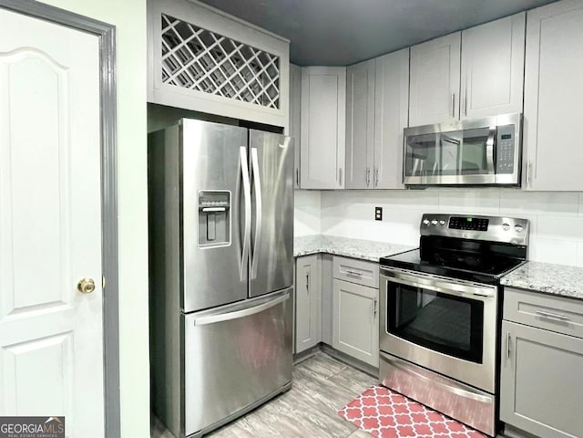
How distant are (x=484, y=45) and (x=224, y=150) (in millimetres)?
1774

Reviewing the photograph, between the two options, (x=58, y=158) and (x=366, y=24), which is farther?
(x=366, y=24)

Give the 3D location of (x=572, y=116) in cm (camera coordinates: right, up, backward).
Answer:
(154, 56, -192)

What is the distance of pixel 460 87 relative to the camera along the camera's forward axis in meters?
2.32

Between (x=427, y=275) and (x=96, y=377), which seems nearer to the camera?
(x=96, y=377)

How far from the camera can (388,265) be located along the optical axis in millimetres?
2404

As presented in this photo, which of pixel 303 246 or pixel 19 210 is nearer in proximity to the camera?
pixel 19 210

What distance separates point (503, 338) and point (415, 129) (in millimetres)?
1459

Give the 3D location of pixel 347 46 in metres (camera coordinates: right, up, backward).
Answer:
(0.42, 1.28, -2.59)

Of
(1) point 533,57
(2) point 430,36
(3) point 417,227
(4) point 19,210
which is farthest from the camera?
(3) point 417,227

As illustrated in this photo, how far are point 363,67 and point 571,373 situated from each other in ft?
7.94

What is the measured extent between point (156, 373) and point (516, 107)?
2679 millimetres

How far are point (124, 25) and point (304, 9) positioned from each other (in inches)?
41.2

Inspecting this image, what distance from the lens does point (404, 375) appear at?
235cm

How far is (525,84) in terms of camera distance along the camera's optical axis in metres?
2.06

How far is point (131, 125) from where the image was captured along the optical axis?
158 centimetres

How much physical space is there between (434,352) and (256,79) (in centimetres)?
208

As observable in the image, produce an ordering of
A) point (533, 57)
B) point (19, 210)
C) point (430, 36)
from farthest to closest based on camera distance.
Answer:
point (430, 36), point (533, 57), point (19, 210)

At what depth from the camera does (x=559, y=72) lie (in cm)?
194

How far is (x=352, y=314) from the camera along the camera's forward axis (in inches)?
107

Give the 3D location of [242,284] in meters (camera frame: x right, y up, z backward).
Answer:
(-0.29, -0.38, -2.05)

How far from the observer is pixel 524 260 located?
228 cm

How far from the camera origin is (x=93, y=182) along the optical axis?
4.88ft
